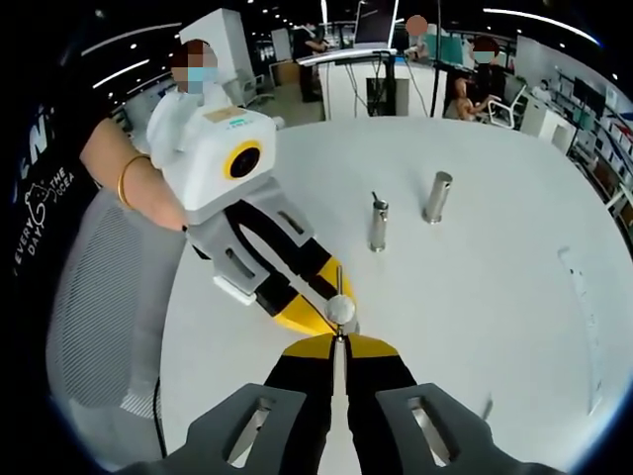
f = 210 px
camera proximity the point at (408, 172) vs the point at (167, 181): point at (167, 181)
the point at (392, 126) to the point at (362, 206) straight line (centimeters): 28.1
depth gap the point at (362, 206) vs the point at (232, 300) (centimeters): 6.0
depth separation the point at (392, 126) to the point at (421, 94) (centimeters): 104.7
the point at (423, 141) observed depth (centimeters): 36.5
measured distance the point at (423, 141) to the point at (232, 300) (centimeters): 43.4
